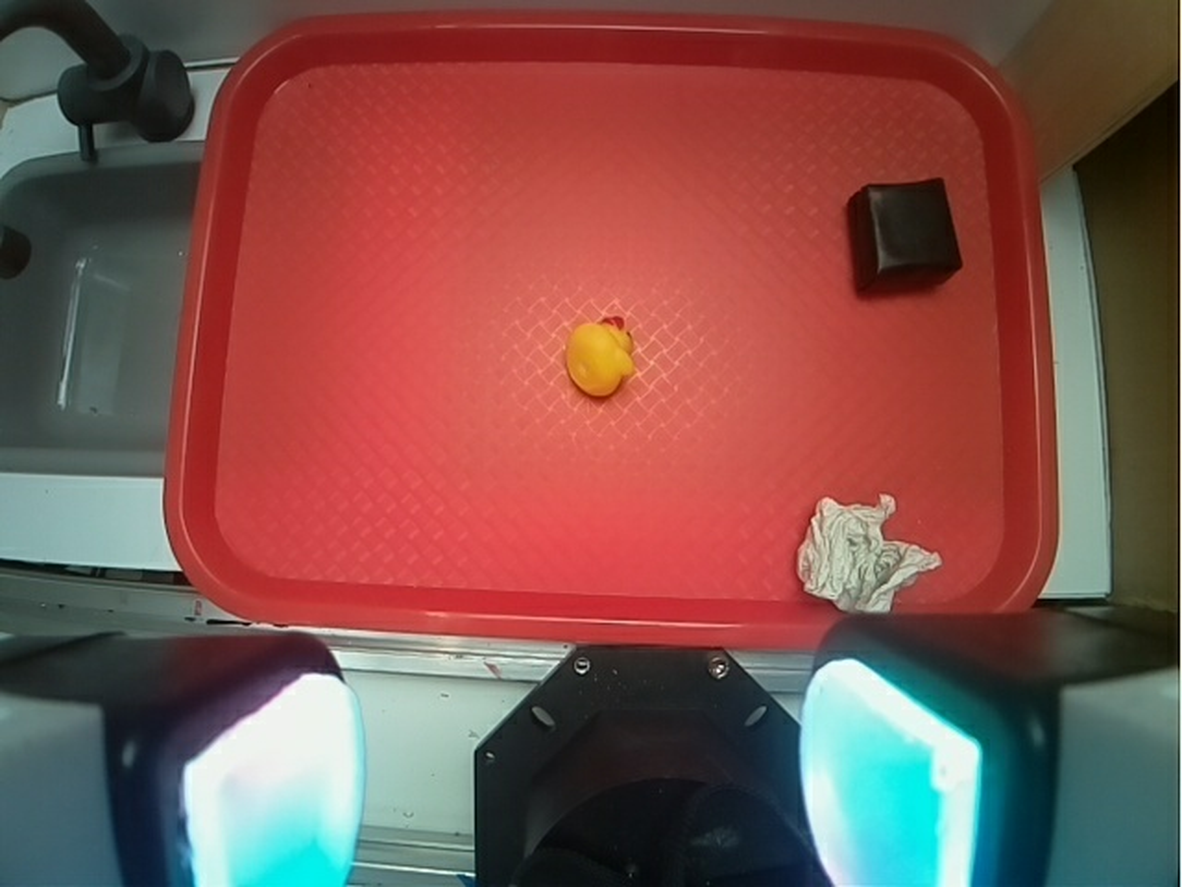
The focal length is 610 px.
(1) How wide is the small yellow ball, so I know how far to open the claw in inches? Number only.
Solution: 1.3
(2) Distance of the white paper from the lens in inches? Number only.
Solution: 10.2
